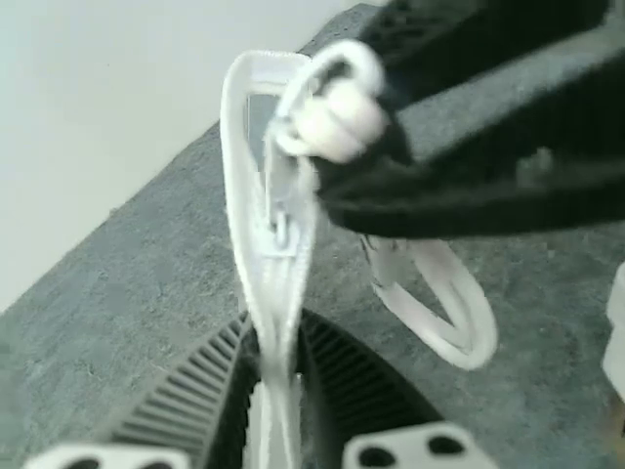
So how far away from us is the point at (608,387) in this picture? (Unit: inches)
8.6
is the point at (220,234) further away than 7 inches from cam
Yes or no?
yes
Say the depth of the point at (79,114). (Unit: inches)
16.5
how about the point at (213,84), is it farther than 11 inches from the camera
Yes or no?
yes
